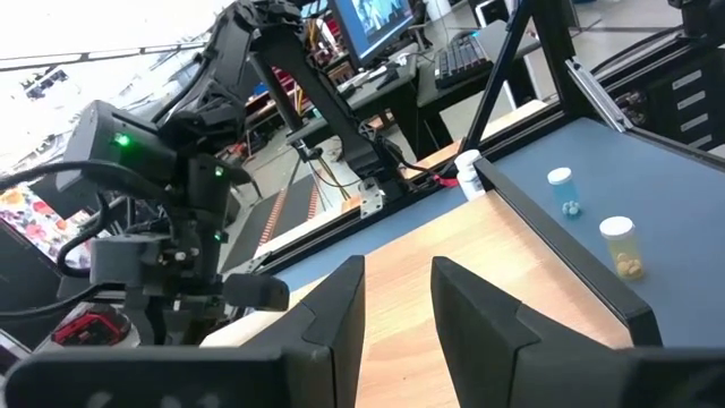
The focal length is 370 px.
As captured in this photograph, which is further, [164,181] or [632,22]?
[632,22]

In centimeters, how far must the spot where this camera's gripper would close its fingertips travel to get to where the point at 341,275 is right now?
2.6

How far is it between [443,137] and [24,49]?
396.0cm

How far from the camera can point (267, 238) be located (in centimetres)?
331.9

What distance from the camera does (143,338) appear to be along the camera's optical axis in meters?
0.301

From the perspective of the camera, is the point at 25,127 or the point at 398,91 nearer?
the point at 398,91

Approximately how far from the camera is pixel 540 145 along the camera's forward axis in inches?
25.40

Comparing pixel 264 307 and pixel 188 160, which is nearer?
pixel 264 307

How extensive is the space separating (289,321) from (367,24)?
3.546ft

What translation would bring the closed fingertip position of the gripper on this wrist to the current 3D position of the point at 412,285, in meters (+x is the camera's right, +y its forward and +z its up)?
(0.026, 0.171, -0.040)

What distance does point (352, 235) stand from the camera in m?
0.735

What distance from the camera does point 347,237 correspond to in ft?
2.445

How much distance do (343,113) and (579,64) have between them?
1.312ft

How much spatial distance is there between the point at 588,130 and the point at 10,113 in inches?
208.26

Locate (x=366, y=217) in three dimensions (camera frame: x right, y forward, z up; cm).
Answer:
(0.1, 73.3, -1.9)

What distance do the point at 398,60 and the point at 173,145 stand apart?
1008 millimetres

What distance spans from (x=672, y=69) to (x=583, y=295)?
64.6 centimetres

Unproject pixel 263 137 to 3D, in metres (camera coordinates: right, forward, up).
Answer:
(-1.535, 5.497, 1.044)

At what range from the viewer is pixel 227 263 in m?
3.343

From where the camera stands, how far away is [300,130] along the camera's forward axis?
1.189m

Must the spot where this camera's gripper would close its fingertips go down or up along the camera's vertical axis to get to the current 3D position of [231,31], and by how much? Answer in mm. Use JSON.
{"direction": "up", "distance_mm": 227}

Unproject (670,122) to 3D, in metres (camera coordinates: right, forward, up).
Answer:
(0.549, 0.654, 0.152)

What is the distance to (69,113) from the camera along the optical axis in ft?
13.544

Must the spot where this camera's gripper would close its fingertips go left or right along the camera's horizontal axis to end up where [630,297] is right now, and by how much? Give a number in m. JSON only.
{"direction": "right", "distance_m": 0.105}

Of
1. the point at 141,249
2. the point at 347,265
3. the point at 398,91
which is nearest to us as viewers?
the point at 347,265

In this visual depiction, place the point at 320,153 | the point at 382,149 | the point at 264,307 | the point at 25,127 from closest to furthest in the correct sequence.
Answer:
the point at 264,307
the point at 382,149
the point at 320,153
the point at 25,127

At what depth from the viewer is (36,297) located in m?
3.672
